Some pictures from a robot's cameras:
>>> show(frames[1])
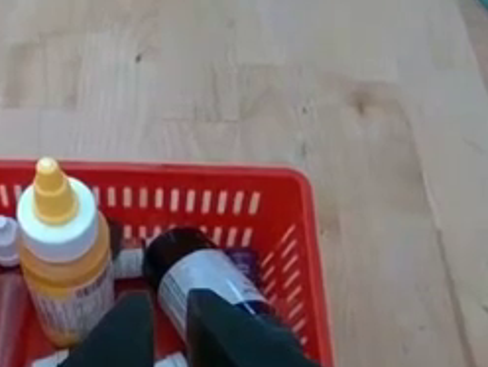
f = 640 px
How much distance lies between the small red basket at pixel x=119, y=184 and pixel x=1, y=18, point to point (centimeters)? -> 18.4
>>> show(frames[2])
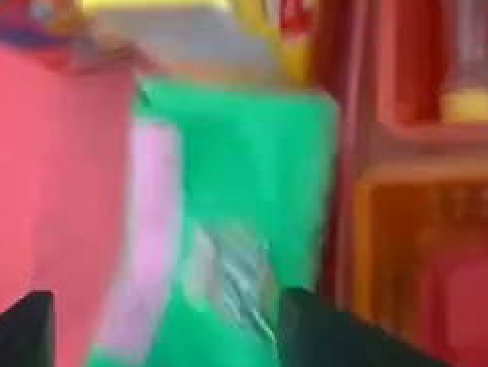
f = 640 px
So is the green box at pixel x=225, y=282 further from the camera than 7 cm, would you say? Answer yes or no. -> Yes
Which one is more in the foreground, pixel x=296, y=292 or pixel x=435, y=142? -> pixel x=296, y=292
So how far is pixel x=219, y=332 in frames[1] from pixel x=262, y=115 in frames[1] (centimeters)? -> 28.6
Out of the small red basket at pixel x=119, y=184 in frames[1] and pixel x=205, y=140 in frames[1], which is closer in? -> small red basket at pixel x=119, y=184 in frames[1]
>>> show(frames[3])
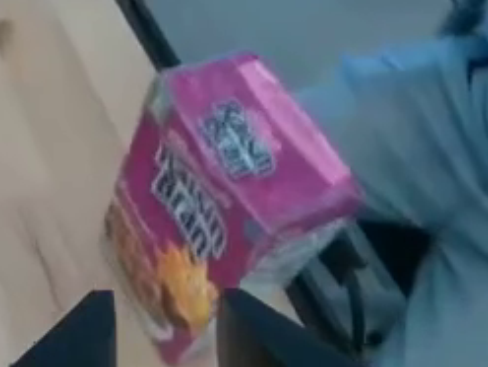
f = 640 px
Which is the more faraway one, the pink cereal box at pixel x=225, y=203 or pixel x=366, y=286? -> pixel x=366, y=286
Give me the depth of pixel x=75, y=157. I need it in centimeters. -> 33.5
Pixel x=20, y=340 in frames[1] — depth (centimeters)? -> 26.4
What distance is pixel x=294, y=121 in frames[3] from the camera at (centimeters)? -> 22.2
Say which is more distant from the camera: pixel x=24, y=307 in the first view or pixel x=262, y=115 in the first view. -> pixel x=262, y=115 in the first view
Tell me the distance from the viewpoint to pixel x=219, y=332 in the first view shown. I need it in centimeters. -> 8.8
